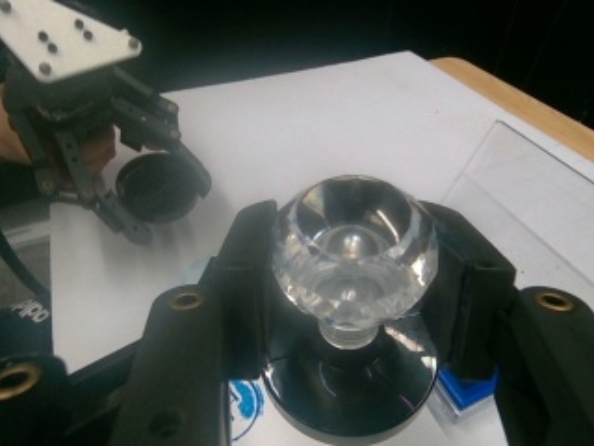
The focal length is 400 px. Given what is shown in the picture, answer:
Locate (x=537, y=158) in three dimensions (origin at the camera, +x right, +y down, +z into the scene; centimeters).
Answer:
(15.5, -4.1, 25.4)

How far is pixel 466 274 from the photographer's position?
0.242ft

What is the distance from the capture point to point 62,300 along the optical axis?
277 millimetres

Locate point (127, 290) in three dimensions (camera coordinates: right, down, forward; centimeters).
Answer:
(-11.7, 4.7, 28.3)

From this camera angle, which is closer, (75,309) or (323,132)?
(75,309)

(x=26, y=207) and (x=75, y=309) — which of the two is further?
(x=26, y=207)

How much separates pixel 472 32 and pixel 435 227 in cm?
150.3

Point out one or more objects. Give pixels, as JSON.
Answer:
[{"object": "clear faceted knob", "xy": [353, 242]}]

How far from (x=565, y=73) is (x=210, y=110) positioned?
4.495 feet

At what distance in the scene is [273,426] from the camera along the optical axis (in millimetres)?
218

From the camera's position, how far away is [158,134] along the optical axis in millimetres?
299

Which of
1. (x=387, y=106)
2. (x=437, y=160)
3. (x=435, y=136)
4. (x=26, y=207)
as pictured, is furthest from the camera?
(x=26, y=207)

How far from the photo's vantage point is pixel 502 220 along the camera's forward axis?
28.1 cm

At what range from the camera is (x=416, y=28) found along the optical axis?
1.321 metres

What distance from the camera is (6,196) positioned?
4.082 feet

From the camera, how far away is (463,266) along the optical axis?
0.246 ft

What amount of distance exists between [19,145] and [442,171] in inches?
13.89

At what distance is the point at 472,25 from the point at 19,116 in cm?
142.7
